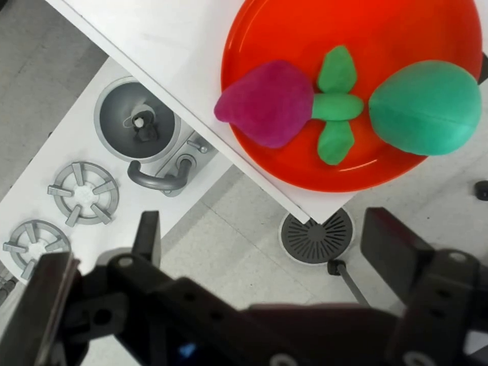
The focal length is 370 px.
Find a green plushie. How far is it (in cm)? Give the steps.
Pixel: (425, 102)
Endpoints: (424, 61), (424, 155)
Apparent span = 155 - 61 = 94 px
True span: about 6.4 cm
Depth = focal length * true span / apparent span = 370 * 6.4 / 94 = 25.2 cm
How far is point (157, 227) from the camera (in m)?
0.139
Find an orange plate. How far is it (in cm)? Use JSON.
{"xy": [396, 33], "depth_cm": 27.7}
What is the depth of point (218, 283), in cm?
131.0
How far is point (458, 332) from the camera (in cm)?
7.8
